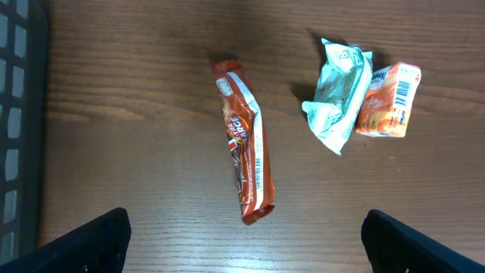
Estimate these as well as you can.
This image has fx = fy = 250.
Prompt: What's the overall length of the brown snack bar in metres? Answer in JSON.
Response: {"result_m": 0.166}

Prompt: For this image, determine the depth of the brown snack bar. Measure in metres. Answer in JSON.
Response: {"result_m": 0.256}

